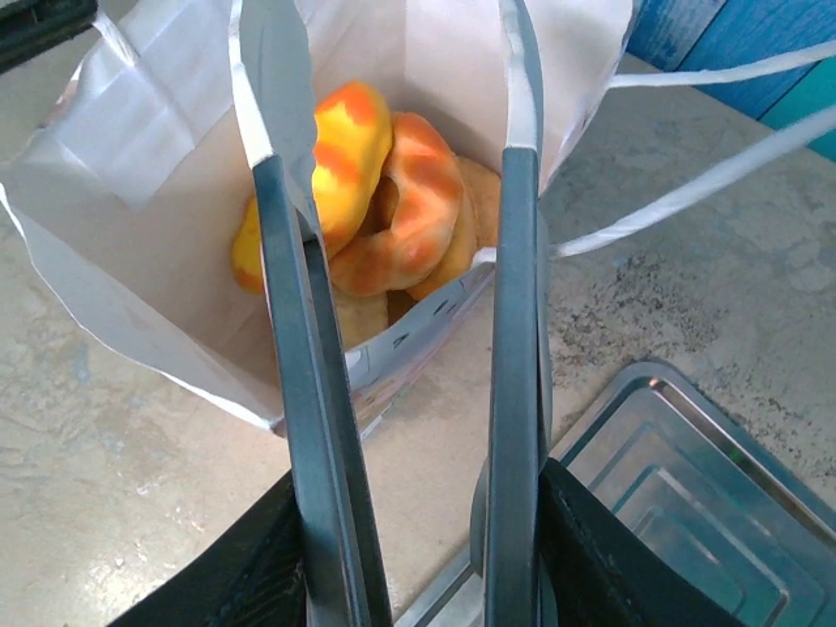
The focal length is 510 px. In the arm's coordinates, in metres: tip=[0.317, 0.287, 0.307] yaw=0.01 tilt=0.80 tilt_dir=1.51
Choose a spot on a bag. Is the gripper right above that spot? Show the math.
Bag: at (126, 195)
Going straight down, the gripper lands at: (398, 478)
Gap right in the picture ≈ -0.109 m
Gap up in the picture ≈ 0.104 m
Picture right, in the arm's axes = (cos(yaw), sin(yaw)) = (cos(0.01), sin(0.01)) = (1.000, 0.010)
Picture up, in the arm's axes = (-sin(yaw), cos(yaw)) = (-0.010, 1.000)
Move = gap right × picture right + gap up × picture up = -0.109 × (1.000, 0.010) + 0.104 × (-0.010, 1.000) = (-0.110, 0.103) m
Goal = tip + move = (0.317, 0.287) + (-0.110, 0.103) = (0.207, 0.390) m
Length of the move = √((-0.110)² + 0.103²) = 0.151 m
Lined up (within 0.02 m)? 0.151 ≥ 0.02, so no
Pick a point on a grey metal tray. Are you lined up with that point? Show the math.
Grey metal tray: at (677, 470)
Going straight down, the gripper lands at: (398, 478)
Gap right in the picture ≈ 0.214 m
Gap up in the picture ≈ 0.004 m
Picture right, in the arm's axes = (cos(yaw), sin(yaw)) = (cos(0.01), sin(0.01)) = (1.000, 0.010)
Picture up, in the arm's axes = (-sin(yaw), cos(yaw)) = (-0.010, 1.000)
Move = gap right × picture right + gap up × picture up = 0.214 × (1.000, 0.010) + 0.004 × (-0.010, 1.000) = (0.214, 0.006) m
Goal = tip + move = (0.317, 0.287) + (0.214, 0.006) = (0.531, 0.293) m
Length of the move = √(0.214² + 0.006²) = 0.214 m
Lined up (within 0.02 m)? 0.214 ≥ 0.02, so no
